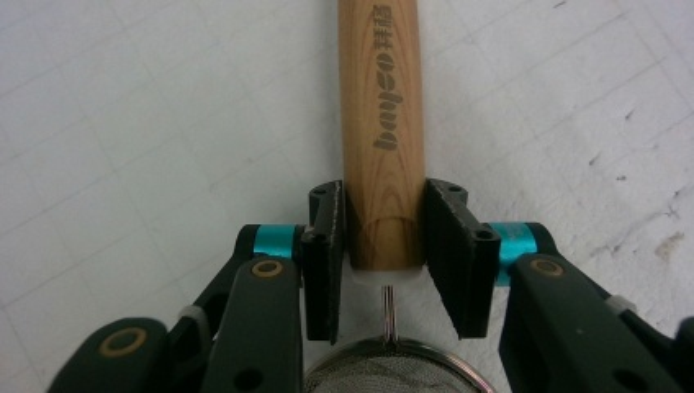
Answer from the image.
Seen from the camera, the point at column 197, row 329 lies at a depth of 6.4 cm.
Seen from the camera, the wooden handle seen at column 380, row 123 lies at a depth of 8.4 cm.
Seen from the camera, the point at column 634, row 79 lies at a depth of 11.1 cm.
